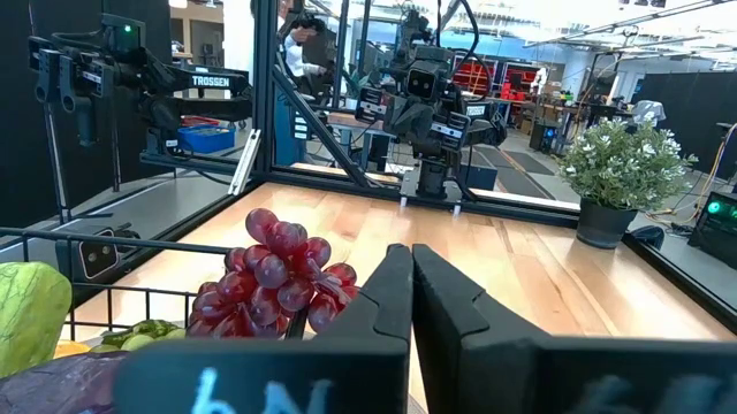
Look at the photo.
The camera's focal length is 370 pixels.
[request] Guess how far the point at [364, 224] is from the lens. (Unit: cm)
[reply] 63.4
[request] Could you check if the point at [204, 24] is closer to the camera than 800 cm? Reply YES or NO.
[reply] YES.
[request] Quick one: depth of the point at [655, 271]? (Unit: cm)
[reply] 58.4
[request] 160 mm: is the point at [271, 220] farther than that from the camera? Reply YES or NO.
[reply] YES.
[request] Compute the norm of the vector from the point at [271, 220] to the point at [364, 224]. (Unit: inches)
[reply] 17.1
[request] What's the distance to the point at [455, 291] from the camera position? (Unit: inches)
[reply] 3.0
